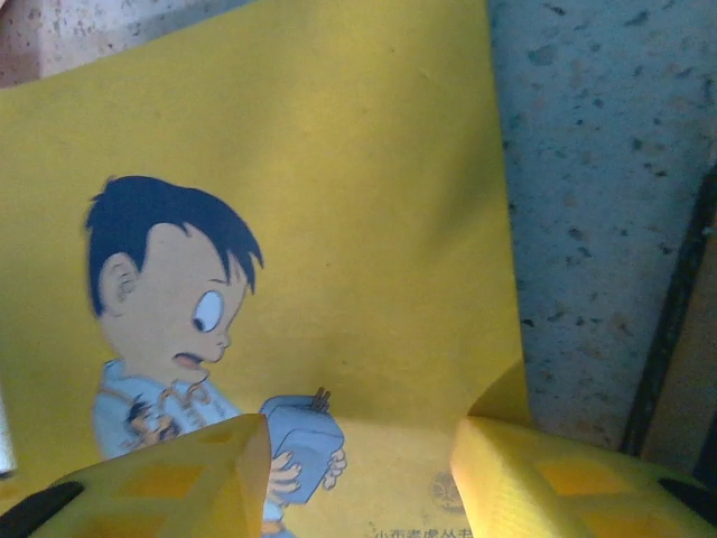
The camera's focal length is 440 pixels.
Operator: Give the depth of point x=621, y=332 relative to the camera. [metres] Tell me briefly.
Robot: 0.083 m, roughly.
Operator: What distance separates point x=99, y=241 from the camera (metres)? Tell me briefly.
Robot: About 0.121 m.
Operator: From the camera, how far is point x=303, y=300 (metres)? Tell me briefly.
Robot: Depth: 0.103 m.
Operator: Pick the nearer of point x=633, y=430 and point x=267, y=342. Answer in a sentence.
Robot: I'd say point x=633, y=430.
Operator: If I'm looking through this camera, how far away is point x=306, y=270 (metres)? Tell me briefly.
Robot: Close to 0.101 m.
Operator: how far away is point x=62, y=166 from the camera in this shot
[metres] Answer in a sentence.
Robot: That's 0.120 m.
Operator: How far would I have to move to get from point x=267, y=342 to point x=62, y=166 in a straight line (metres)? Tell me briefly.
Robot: Approximately 0.076 m.
